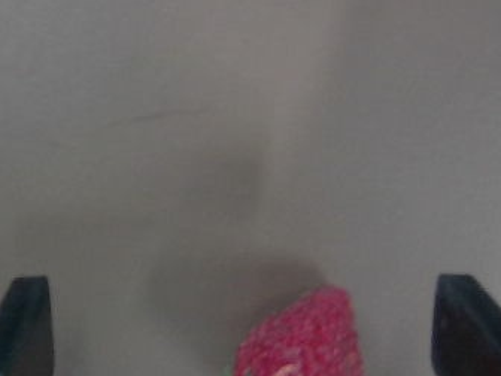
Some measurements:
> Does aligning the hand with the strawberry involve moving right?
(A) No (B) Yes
(B) Yes
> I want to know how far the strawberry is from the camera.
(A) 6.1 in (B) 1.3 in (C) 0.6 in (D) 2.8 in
(A) 6.1 in
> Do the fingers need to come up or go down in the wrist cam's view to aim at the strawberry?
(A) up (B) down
(B) down
